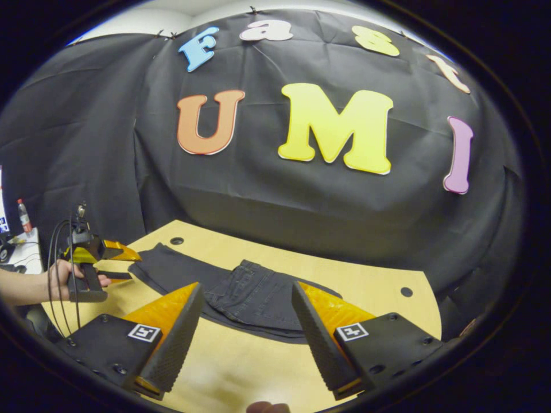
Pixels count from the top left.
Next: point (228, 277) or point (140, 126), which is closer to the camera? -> point (228, 277)
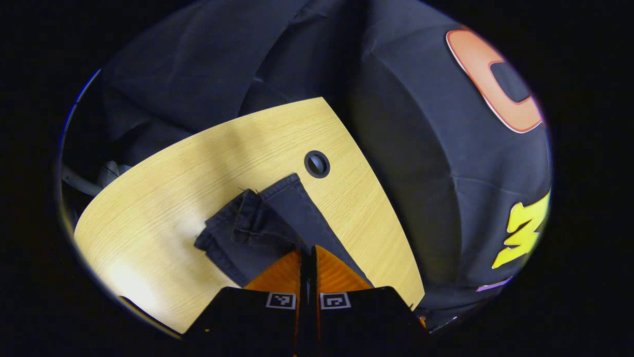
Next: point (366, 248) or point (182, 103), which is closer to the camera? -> point (366, 248)
